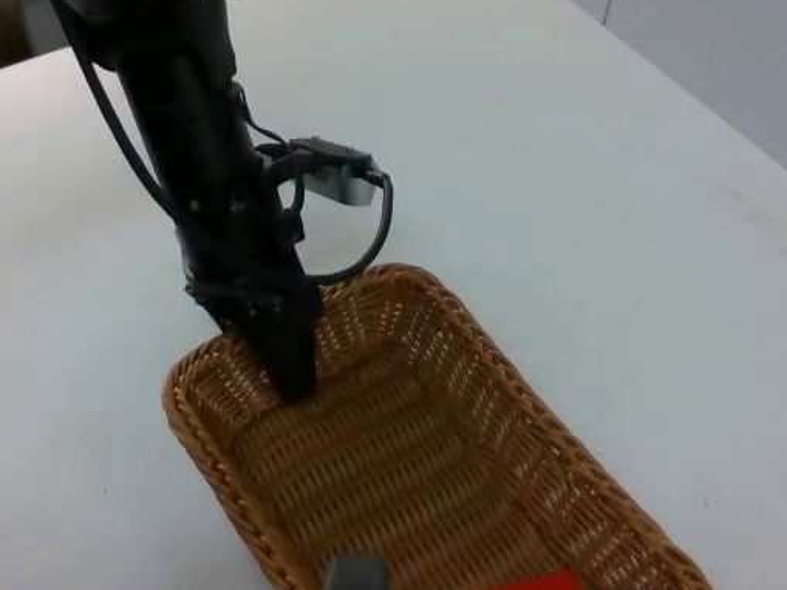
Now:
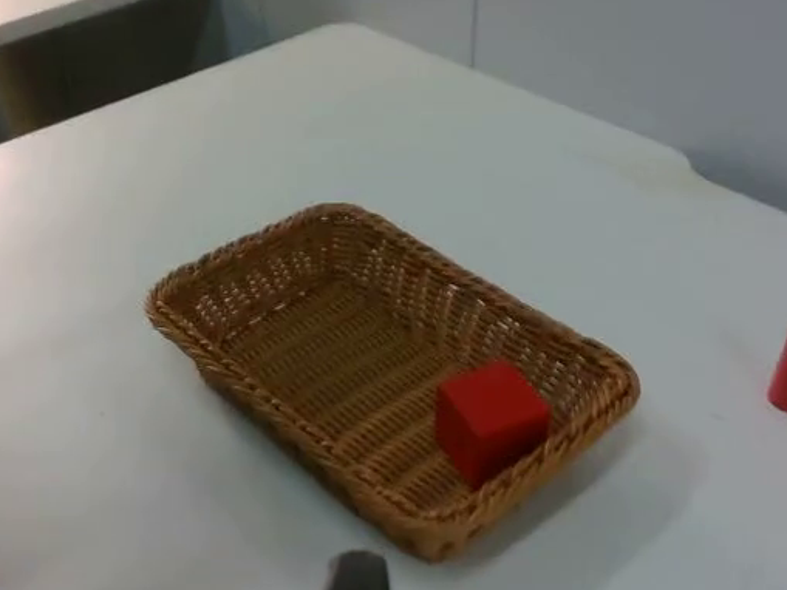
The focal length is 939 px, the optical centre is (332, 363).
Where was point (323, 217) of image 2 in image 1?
[389, 282]
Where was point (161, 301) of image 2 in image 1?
[182, 388]
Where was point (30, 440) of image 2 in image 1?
[18, 521]
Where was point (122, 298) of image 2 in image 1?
[147, 325]
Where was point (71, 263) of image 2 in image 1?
[97, 259]
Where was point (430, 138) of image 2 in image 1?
[536, 132]
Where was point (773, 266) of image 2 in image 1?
out of view
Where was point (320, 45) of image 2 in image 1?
out of view
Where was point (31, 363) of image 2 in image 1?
[33, 406]
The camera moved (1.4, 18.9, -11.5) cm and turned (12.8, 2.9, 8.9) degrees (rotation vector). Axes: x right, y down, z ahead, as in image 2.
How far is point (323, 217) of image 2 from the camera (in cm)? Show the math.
Match in image 1: (389, 282)
Lens distortion: small
Corrected for the turn = (389, 282) rotated by (-12.8, -2.9, -8.9) degrees = (345, 488)
Parallax in y = 488 - 217 = 271 px
Pixels from centre = 488 - 363 = 125 px
Depth = (focal length * move down - pixels from centre * move ahead) / parallax = (939 * 18.9 - 125 * (-11.5)) / 271 = (17747.1 - (-1437.5)) / 271 = 19184.6 / 271 = 70.8 cm
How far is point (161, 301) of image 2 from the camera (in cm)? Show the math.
Match in image 1: (182, 388)
Lens distortion: small
Corrected for the turn = (182, 388) rotated by (-12.8, -2.9, -8.9) degrees = (149, 631)
Parallax in y = 631 - 301 = 330 px
Pixels from centre = 631 - 363 = 268 px
Depth = (focal length * move down - pixels from centre * move ahead) / parallax = (939 * 18.9 - 268 * (-11.5)) / 330 = (17747.1 - (-3082)) / 330 = 20829.1 / 330 = 63.1 cm
